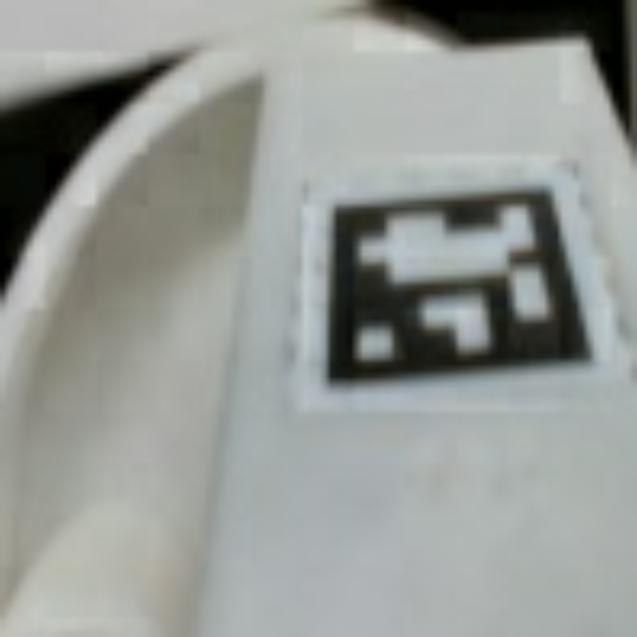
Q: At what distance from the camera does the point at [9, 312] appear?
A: About 5.0 inches
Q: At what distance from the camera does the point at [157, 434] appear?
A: About 5.9 inches
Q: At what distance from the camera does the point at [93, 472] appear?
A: About 5.8 inches
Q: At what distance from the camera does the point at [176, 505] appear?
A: About 5.9 inches
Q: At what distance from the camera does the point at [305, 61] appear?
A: About 4.8 inches
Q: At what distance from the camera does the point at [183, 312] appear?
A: About 5.8 inches
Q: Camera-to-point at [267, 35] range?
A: About 4.8 inches
